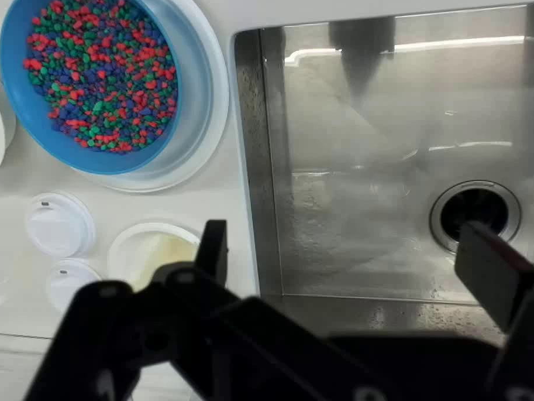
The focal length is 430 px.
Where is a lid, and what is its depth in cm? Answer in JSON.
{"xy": [60, 227], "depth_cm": 51.7}
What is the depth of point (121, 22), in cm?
39.4
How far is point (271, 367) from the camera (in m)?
0.08
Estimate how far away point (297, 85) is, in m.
0.59
